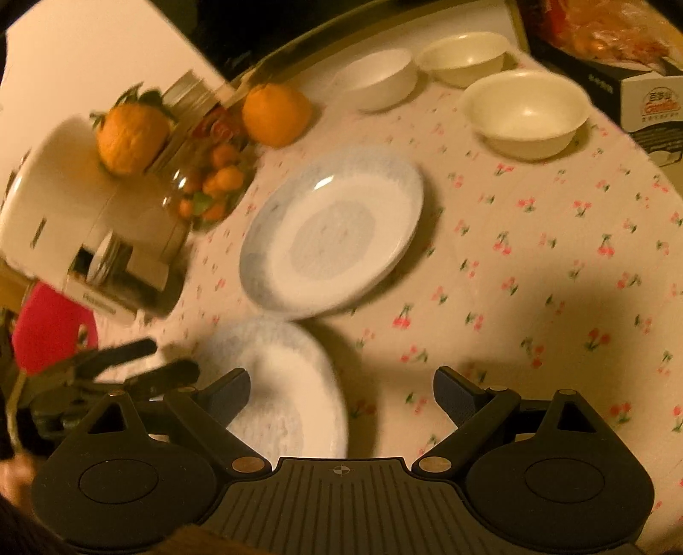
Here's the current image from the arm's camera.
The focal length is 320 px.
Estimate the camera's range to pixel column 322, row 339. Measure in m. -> 0.235 meters
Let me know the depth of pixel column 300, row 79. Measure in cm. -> 41.0 centimeters
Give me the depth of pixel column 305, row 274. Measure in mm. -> 266 millimeters
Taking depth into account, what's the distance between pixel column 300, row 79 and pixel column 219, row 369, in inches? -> 16.9 inches
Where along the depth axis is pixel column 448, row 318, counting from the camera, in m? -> 0.194 meters
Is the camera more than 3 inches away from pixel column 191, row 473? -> no
